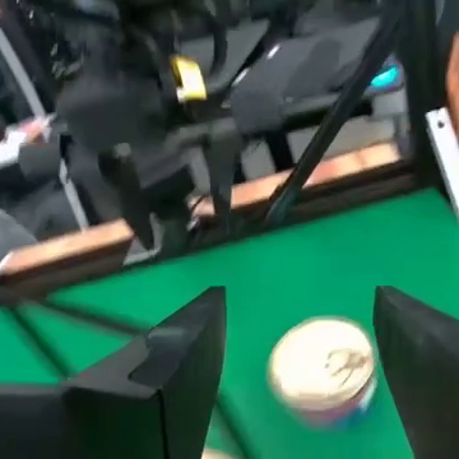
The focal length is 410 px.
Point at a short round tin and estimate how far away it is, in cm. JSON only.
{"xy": [321, 358], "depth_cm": 32.9}
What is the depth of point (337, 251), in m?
0.503
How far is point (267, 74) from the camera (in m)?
0.251
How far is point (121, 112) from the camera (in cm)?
20.7
